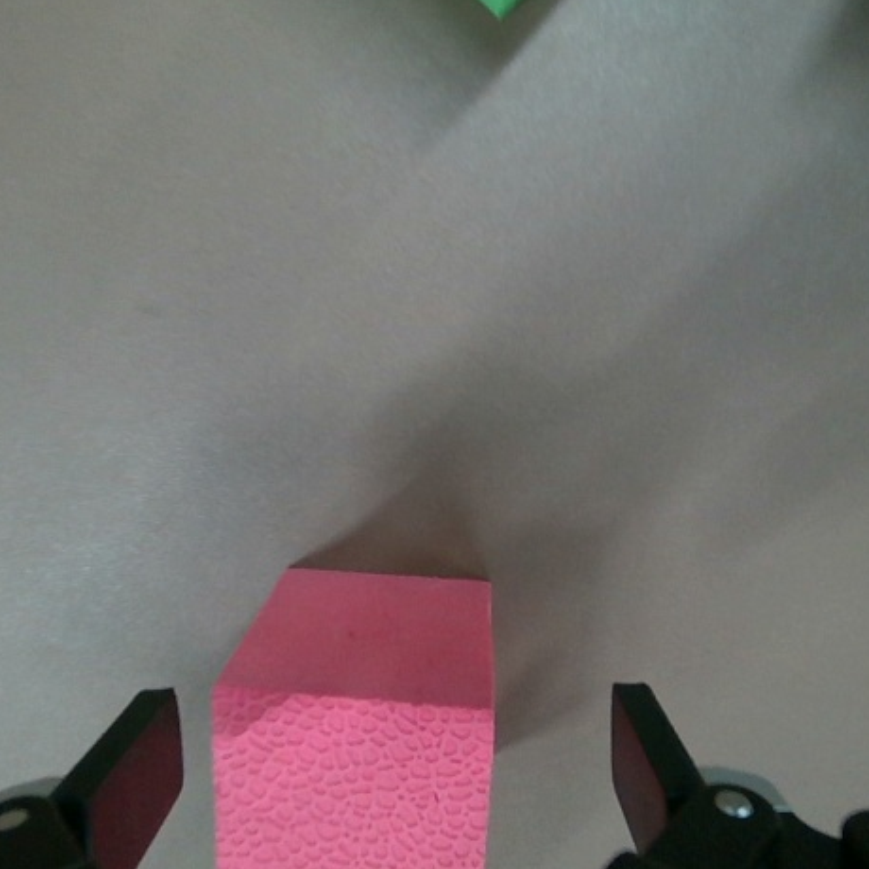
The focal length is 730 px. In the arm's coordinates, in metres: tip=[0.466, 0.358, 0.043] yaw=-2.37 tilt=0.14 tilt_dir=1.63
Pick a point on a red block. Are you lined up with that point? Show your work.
Red block: at (357, 726)
Spot straight below the gripper: (396, 699)
Gap right in the picture ≈ -0.004 m
Gap up in the picture ≈ 0.007 m, ignoring height (the point only appears below the landing spot because of the viewpoint)
Picture right, in the arm's axes = (cos(yaw), sin(yaw)) = (cos(-2.37), sin(-2.37)) = (-0.717, -0.697)
Picture up, in the arm's axes = (-sin(yaw), cos(yaw)) = (0.697, -0.717)
Move = gap right · picture right + gap up · picture up = -0.004 · (-0.717, -0.697) + 0.007 · (0.697, -0.717) = (0.008, -0.002) m
New position = tip + move = (0.466, 0.358) + (0.008, -0.002) = (0.474, 0.356) m
Distance to move = √(0.008² + (-0.002)²) = 0.008 m
Lined up (within 0.02 m)? 0.008 < 0.02, so yes
